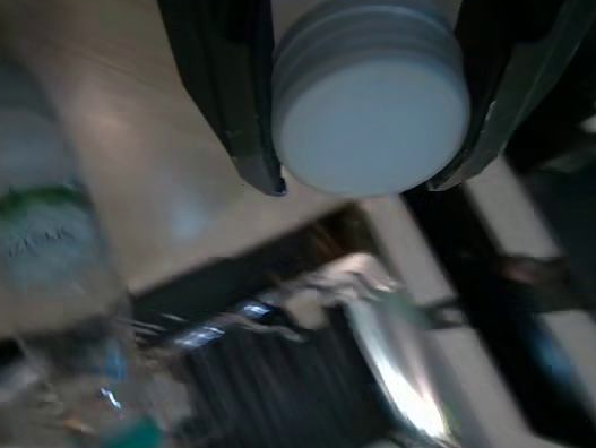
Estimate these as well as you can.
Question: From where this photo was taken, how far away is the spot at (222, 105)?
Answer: About 72 millimetres from the camera.

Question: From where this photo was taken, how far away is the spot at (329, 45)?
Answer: About 69 millimetres from the camera.

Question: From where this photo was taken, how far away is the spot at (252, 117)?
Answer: About 74 millimetres from the camera.

